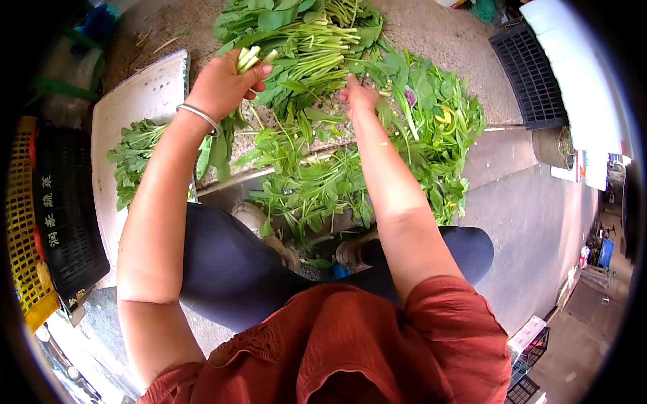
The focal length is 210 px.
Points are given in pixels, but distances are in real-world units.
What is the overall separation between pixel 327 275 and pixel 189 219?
59.4cm

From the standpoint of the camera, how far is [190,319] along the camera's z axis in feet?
2.325

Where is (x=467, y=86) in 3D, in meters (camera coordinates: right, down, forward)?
(0.475, -0.415, 0.474)

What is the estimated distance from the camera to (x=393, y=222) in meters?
0.288

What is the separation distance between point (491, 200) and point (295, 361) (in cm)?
107.6

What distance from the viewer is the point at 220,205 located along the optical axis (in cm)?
63.1

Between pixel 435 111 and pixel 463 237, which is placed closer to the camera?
pixel 463 237

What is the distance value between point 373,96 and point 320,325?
0.403 m

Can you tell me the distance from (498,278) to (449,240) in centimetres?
104.0

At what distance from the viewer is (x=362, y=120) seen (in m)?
0.345

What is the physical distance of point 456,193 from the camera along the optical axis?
0.561 meters

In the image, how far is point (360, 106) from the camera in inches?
13.75

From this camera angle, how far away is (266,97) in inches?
15.48

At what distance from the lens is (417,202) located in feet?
0.922

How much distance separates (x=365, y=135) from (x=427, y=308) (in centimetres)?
28.3

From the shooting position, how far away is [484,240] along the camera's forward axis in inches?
13.06

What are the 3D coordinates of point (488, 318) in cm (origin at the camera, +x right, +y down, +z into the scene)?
(15.5, 10.2, 13.1)

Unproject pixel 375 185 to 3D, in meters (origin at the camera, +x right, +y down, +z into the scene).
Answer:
(0.079, -0.041, 0.319)

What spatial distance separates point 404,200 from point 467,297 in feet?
0.536
